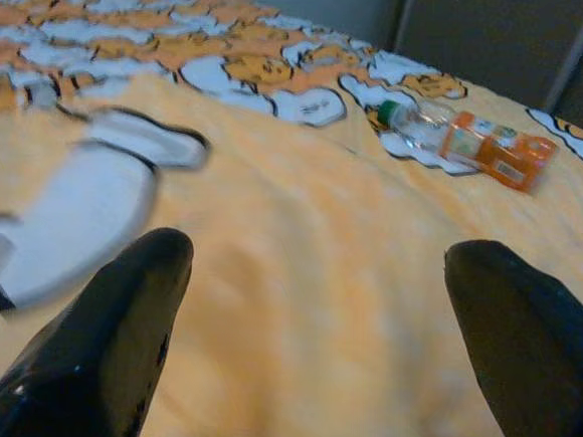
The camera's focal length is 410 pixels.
- I wonder if pixel 342,433 is further away from the camera than the orange packet at pixel 492,148.
- No
- What's the z-distance of pixel 462,322 from the camera (cm)?
- 9.7 cm
- what's the real distance the orange packet at pixel 492,148 to pixel 342,433
Report lengths in cm.
- 34.5 cm
- what depth is pixel 411,397 at
Report lengths in cm.
- 17.3 cm
- i need the depth for pixel 197,197
Report lengths in cm.
- 23.1 cm
